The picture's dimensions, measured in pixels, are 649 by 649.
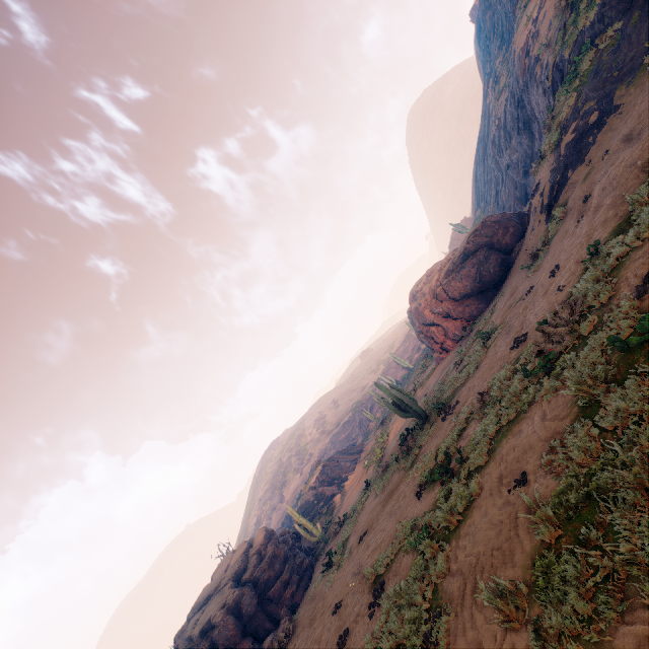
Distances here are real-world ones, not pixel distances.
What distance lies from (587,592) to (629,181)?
10624mm

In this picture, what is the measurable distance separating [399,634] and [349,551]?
858 centimetres

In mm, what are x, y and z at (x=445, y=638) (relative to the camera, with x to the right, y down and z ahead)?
(1750, 4534, 4688)

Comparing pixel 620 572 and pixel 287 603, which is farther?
pixel 287 603

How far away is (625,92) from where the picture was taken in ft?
41.5

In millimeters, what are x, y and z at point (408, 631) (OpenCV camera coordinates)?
(1423, 5218, 5520)

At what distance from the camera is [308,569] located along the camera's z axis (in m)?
19.5

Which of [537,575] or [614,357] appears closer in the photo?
[537,575]

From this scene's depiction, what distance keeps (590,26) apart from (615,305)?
17.7 m

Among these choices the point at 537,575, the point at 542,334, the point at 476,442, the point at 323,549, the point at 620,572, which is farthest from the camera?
the point at 323,549

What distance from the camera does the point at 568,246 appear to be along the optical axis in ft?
36.6

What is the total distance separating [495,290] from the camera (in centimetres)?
1980

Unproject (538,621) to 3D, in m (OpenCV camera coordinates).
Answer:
(2.27, 3.14, 3.44)

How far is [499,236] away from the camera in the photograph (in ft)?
62.7

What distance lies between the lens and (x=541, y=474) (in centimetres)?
501

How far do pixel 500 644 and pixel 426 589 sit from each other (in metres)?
2.41

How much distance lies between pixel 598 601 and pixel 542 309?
27.4 feet

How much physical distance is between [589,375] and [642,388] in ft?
3.72

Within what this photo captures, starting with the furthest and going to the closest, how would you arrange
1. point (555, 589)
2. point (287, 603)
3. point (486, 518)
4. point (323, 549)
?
1. point (323, 549)
2. point (287, 603)
3. point (486, 518)
4. point (555, 589)

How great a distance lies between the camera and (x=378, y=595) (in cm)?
782

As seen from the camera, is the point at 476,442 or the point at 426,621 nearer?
the point at 426,621

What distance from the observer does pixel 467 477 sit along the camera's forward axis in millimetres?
7422

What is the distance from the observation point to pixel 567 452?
15.2 feet
